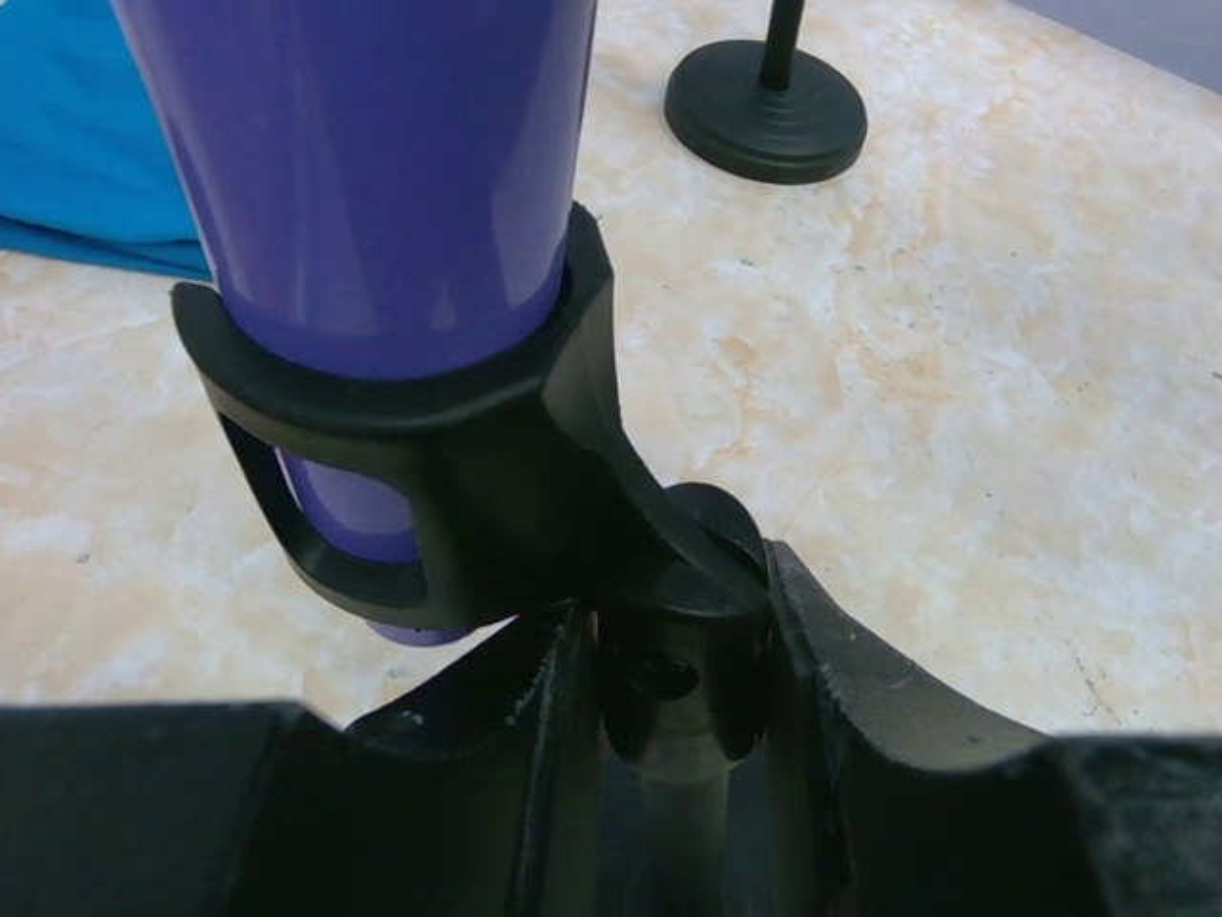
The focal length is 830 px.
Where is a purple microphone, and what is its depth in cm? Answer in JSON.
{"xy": [371, 123], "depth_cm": 5.7}
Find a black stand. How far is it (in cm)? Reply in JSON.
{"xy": [764, 106], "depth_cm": 43.6}
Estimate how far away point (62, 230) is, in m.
0.333
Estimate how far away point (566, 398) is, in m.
0.081
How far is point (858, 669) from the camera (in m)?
0.091
